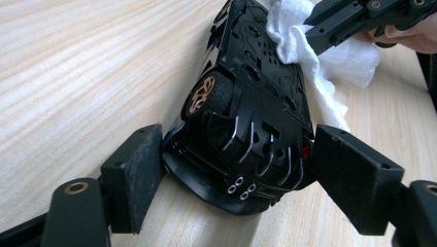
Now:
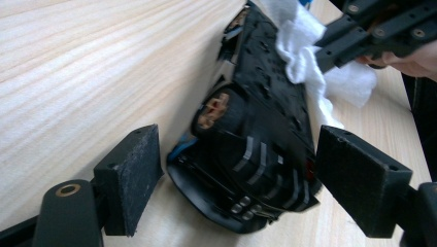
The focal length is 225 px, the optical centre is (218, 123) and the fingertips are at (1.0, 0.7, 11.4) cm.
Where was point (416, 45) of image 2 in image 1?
[419, 15]
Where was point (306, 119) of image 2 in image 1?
[303, 100]
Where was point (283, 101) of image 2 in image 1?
[275, 82]
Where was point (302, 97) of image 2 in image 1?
[298, 78]
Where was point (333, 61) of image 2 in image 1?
[328, 39]
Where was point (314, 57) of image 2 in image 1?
[305, 35]
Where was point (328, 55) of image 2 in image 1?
[320, 32]
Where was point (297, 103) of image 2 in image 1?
[291, 84]
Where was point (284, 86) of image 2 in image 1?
[277, 68]
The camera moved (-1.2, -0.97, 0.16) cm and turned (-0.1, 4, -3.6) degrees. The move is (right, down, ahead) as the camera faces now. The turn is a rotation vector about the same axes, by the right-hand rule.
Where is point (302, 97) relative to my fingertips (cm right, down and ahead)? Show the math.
Same point in image 1: (298, 78)
Lens distortion: small
With the camera's turn undone = (298, 78) rotated by (0.1, -4, 3.6) degrees = (283, 83)
Shift in x = 283 - 302 = -19 px
Pixels from centre = 283 - 218 = 65 px
Depth = (focal length * move right - pixels from centre * move ahead) / shift = (225 * (-1.2) - 65 * 0.16) / (-19) = (-270 - 10.4) / (-19) = -280.4 / (-19) = 14.8 cm
Right of the camera = (x - centre x) * depth / focal length = (302 - 218) * 14.8 / 225 = 5.5 cm
Down from the camera = (y - centre y) * depth / focal length = (97 - 123) * 14.8 / 225 = -1.7 cm
From the fingertips = (right, down, depth) - fingertips = (5.5, -1.7, 14.8) - (1.0, 0.7, 11.4) = (4.5, -2.4, 3.4) cm
Would closing now pinch that exact spot? no
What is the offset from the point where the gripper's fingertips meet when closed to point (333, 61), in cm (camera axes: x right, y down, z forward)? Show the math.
Same point in image 1: (328, 39)
Lens distortion: small
With the camera's turn undone = (328, 39) rotated by (0.1, -4, 3.6) degrees = (314, 48)
Shift in x = 314 - 333 = -19 px
Pixels from centre = 314 - 218 = 96 px
Depth = (focal length * move right - pixels from centre * move ahead) / shift = (225 * (-1.2) - 96 * 0.16) / (-19) = (-270 - 15.36) / (-19) = -285.36 / (-19) = 15.0 cm
Right of the camera = (x - centre x) * depth / focal length = (333 - 218) * 15.0 / 225 = 7.7 cm
Down from the camera = (y - centre y) * depth / focal length = (61 - 123) * 15.0 / 225 = -4.1 cm
From the fingertips = (right, down, depth) - fingertips = (7.7, -4.1, 15.0) - (1.0, 0.7, 11.4) = (6.7, -4.8, 3.6) cm
Would closing now pinch that exact spot? no
